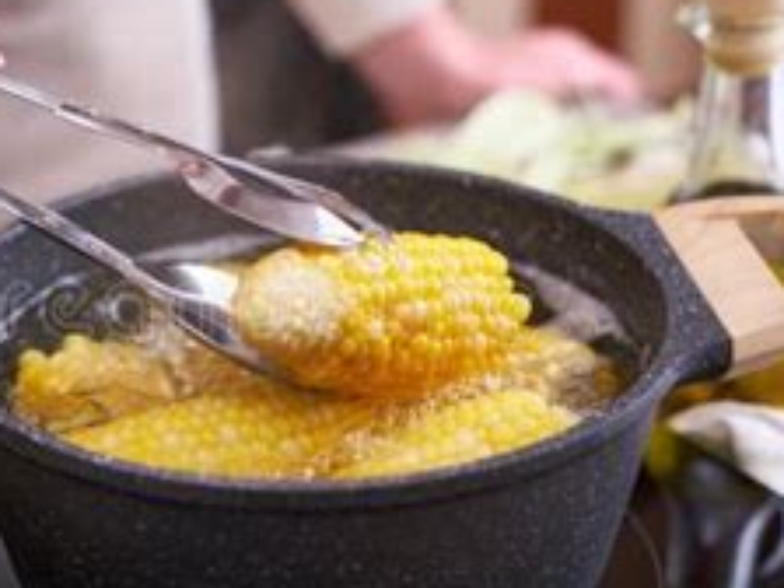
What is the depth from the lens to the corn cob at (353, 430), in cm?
66.7
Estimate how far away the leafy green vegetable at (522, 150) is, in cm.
111.0
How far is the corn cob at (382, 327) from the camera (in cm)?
67.2
